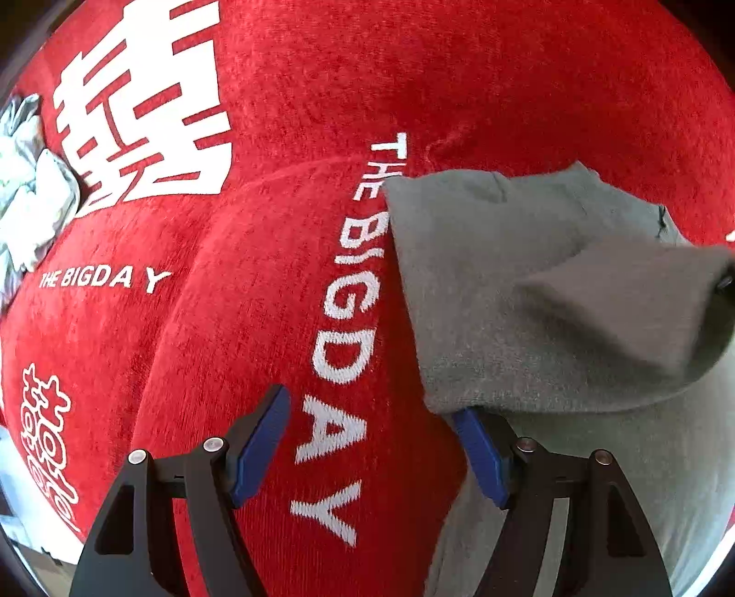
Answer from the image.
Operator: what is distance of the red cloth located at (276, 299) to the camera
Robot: 16.3 cm
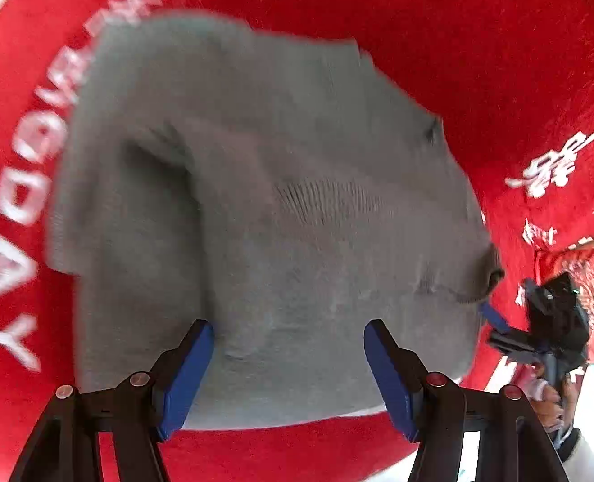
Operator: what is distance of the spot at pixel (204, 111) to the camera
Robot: 15.5 cm
